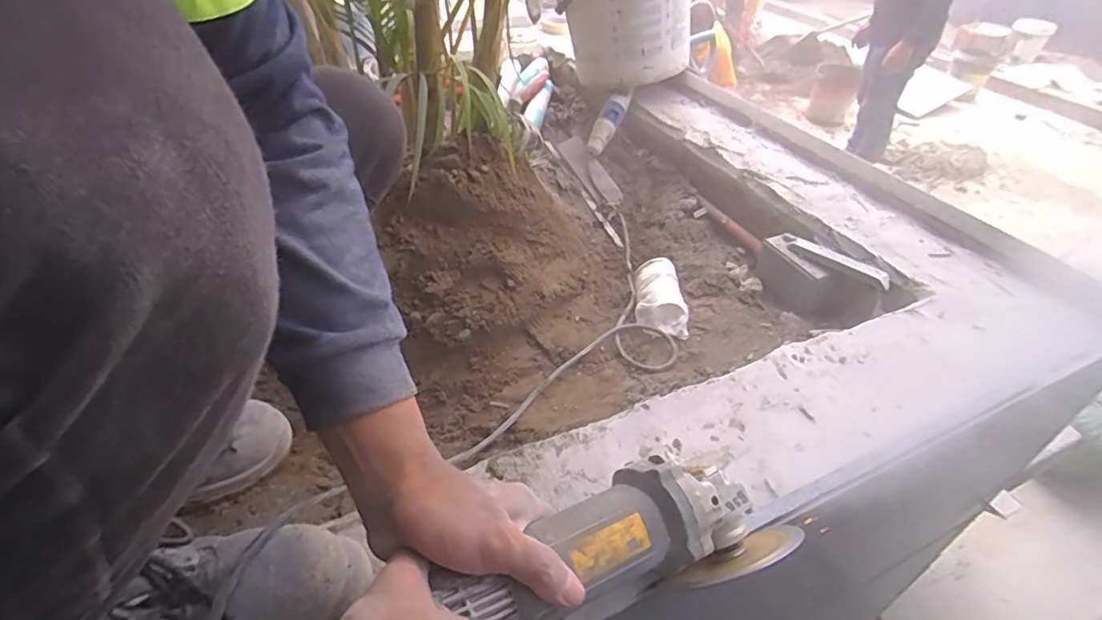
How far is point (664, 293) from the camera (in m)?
0.82
